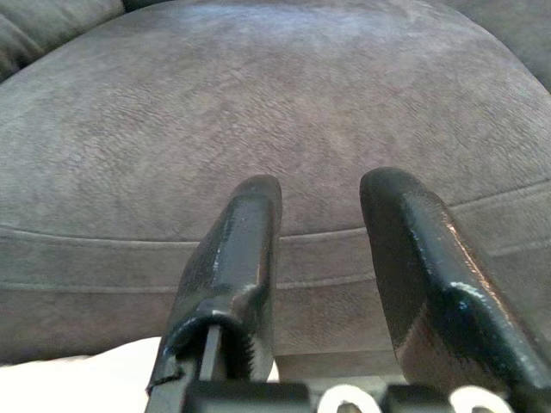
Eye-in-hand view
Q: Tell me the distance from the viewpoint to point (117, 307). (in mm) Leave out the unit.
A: 247
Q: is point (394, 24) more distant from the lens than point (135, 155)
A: Yep
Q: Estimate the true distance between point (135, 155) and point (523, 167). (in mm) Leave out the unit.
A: 258
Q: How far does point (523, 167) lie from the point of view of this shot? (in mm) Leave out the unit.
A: 232
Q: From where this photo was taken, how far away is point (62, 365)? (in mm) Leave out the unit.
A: 254
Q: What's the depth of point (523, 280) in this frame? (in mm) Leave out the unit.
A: 249
